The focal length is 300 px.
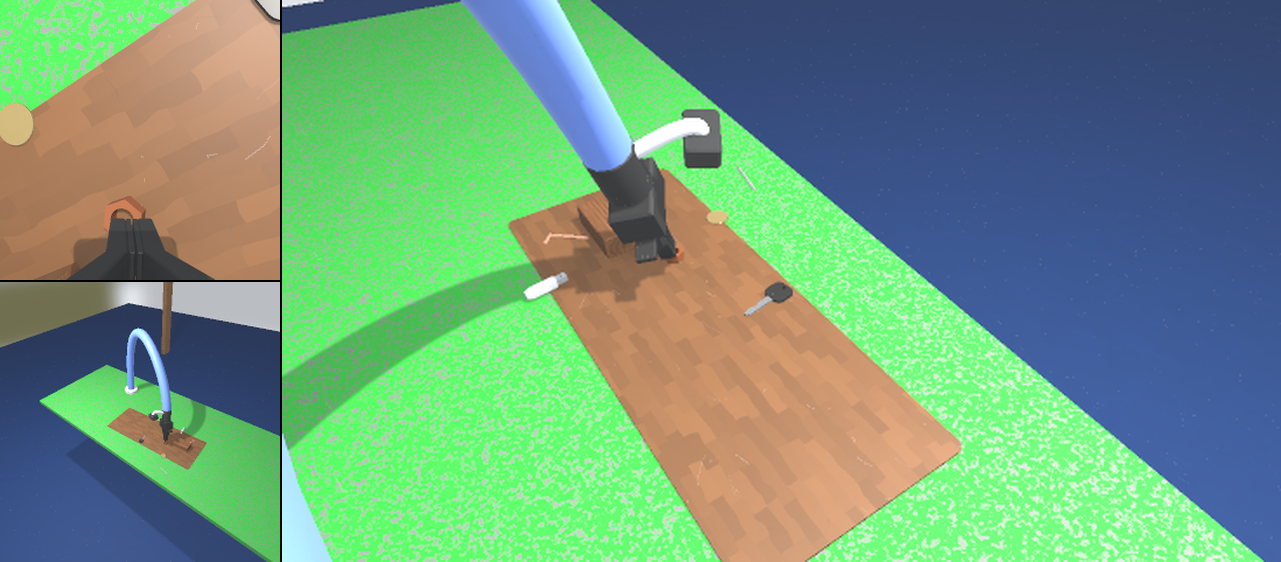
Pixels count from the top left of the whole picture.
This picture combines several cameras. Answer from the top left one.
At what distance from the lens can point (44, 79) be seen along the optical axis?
175 mm

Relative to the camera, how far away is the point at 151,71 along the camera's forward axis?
15.8 centimetres

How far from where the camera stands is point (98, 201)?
6.53 inches

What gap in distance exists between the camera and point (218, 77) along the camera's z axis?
15.1cm

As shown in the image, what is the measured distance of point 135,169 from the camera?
0.161 metres

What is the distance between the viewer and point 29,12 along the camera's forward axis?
176 millimetres

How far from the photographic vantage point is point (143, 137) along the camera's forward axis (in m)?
0.159

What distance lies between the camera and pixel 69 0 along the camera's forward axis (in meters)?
0.170

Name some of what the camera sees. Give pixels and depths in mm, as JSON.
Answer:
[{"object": "nut", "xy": [126, 203], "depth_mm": 151}, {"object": "coin", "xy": [16, 123], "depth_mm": 175}]
